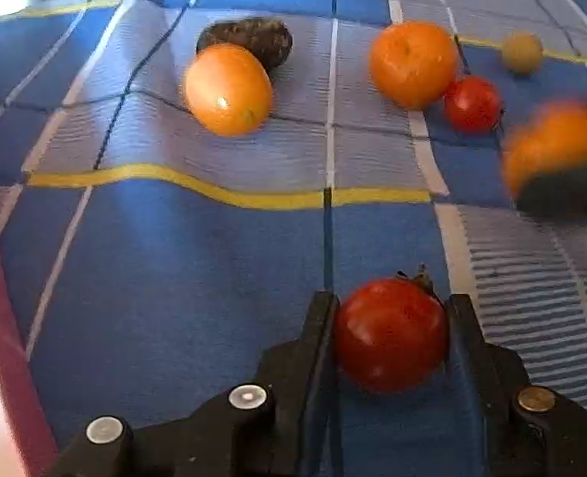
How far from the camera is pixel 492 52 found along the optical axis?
0.257 m

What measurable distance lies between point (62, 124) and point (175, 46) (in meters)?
0.078

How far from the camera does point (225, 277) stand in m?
0.147

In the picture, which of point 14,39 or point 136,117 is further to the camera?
point 14,39

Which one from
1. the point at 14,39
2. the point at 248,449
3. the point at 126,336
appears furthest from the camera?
the point at 14,39

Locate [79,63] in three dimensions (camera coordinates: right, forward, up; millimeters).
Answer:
(-120, 227, 88)

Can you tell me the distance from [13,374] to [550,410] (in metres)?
0.119

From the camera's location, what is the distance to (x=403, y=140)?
0.640ft

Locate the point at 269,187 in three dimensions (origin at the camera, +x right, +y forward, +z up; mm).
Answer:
(-9, 173, 18)

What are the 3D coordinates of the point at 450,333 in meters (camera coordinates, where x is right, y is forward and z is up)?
(0.036, 0.106, -0.023)

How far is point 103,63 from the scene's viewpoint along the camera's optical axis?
0.221 metres

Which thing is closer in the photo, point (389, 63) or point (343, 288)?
point (343, 288)

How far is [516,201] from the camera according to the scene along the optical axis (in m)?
0.116

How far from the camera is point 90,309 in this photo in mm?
137

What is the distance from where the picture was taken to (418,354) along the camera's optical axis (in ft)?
0.344

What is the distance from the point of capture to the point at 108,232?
0.155m

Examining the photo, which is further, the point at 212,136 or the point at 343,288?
the point at 212,136

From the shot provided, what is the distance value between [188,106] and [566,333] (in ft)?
0.529

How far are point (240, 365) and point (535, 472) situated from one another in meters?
0.083

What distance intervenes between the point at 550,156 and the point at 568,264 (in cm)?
6.5

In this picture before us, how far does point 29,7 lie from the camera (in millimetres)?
284

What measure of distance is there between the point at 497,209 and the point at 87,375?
152 millimetres

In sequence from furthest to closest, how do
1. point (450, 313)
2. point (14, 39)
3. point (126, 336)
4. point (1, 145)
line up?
point (14, 39)
point (1, 145)
point (126, 336)
point (450, 313)
